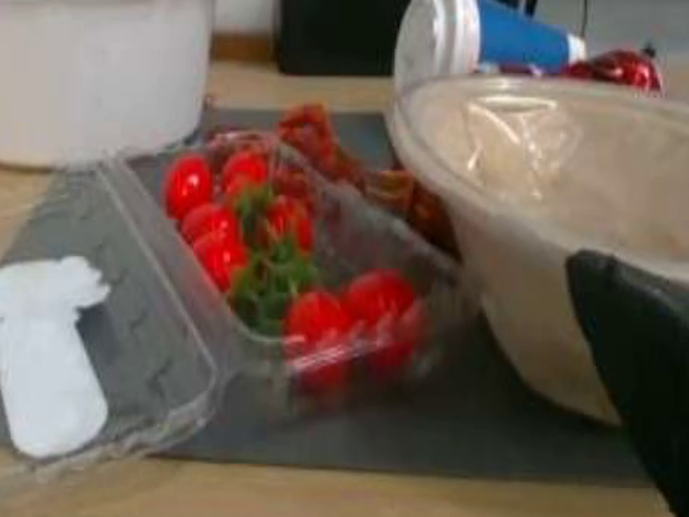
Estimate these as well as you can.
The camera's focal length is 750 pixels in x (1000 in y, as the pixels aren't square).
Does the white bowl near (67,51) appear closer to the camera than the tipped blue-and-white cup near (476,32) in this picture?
Yes.

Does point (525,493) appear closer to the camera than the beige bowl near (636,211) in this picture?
Yes.

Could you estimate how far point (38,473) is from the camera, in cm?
21.4

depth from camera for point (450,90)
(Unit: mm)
386

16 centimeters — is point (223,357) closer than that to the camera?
No.

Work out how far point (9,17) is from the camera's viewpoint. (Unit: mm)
419

